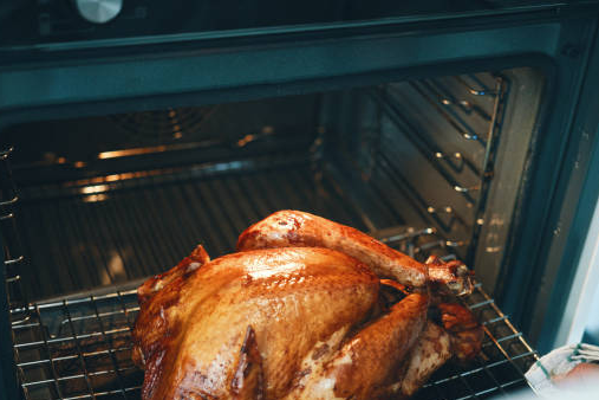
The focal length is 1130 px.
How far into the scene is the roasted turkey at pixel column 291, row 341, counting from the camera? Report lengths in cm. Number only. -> 98.5
